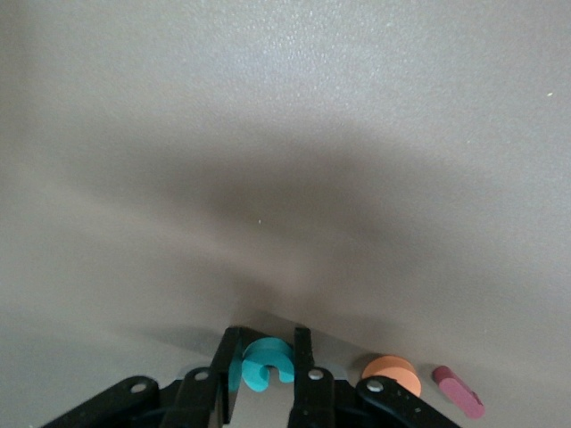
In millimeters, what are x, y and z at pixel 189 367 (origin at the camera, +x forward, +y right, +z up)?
(164, -47, -72)

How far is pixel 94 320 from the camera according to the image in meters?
0.158

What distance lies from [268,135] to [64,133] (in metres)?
0.080

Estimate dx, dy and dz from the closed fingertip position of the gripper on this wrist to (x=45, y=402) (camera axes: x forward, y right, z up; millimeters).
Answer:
(10, -112, -31)

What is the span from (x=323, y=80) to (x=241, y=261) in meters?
0.079

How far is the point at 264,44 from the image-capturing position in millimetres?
122

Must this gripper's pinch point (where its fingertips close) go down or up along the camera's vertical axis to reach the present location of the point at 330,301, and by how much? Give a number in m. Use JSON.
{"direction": "up", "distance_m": 0.026}

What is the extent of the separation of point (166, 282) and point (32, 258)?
0.196 ft

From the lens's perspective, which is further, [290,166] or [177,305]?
[177,305]

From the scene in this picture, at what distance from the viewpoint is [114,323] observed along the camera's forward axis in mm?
158

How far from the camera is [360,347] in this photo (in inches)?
6.16

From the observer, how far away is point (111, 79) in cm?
12.7

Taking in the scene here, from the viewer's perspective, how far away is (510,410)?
16.3 centimetres

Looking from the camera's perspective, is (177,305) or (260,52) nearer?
(260,52)

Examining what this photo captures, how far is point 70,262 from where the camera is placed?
0.493 ft

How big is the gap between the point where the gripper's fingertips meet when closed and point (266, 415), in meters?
0.036

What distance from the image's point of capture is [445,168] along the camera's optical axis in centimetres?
13.2

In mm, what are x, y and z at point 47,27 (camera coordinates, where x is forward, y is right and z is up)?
(123, -86, 68)

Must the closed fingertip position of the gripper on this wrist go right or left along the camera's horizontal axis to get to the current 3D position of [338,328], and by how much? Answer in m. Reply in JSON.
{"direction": "right", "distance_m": 0.033}

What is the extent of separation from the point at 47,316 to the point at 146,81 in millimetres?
118

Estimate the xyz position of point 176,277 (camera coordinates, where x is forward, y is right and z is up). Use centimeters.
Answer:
(15.0, -4.9, -2.6)

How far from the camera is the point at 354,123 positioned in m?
0.128

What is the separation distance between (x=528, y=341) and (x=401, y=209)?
8.6 cm

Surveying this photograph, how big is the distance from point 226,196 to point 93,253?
2.55 inches
